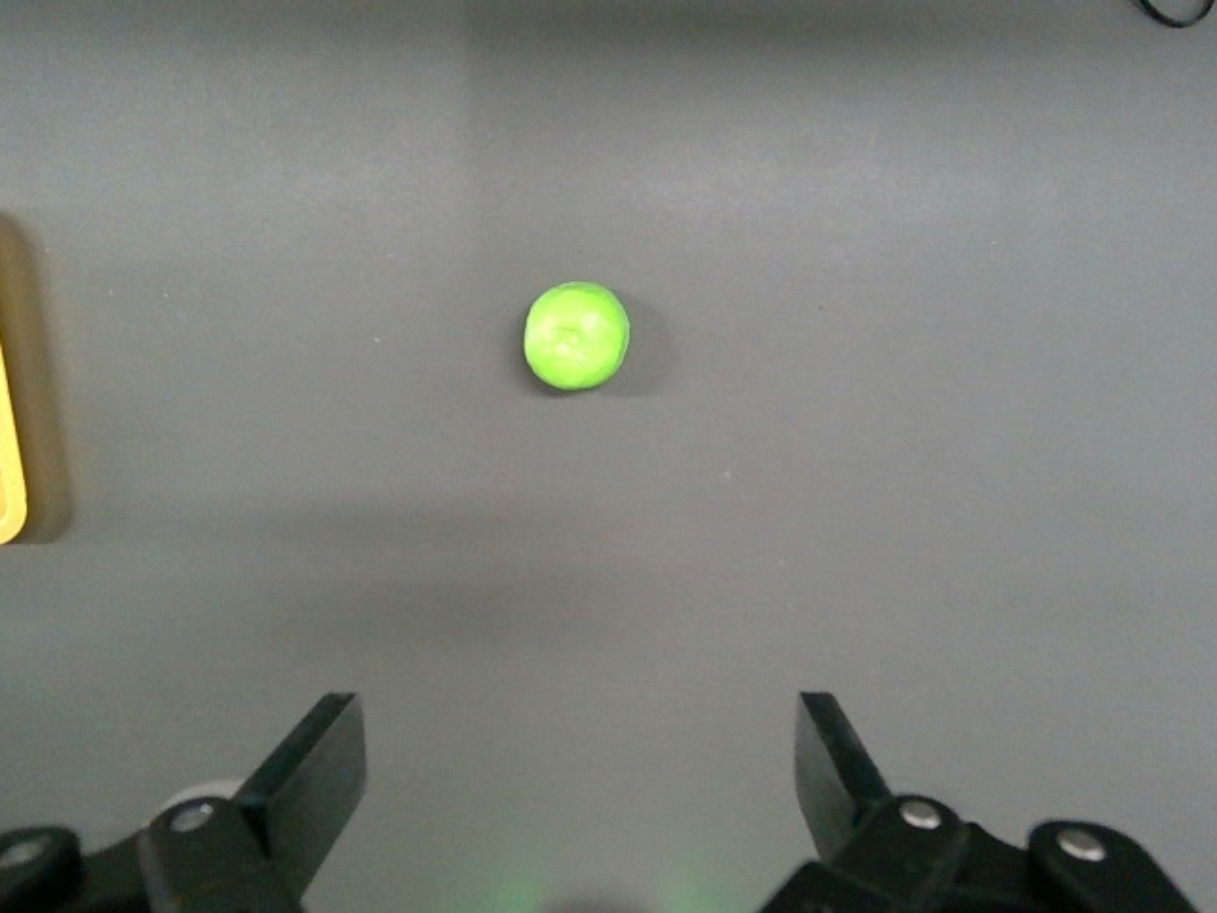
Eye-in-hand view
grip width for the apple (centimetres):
7.2
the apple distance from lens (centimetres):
47.8
